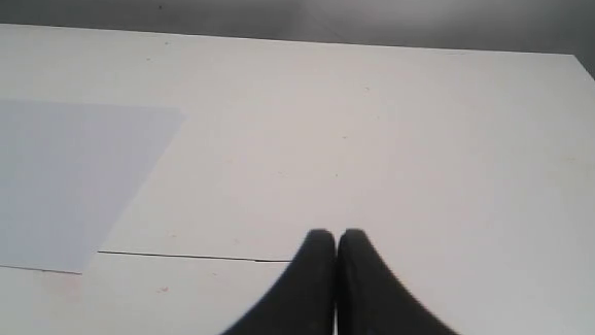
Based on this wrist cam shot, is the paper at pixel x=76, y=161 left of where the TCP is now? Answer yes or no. yes
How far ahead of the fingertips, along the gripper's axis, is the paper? 30.7 cm
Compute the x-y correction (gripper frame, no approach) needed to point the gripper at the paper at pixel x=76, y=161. left: 21.2 cm, down: 8.7 cm
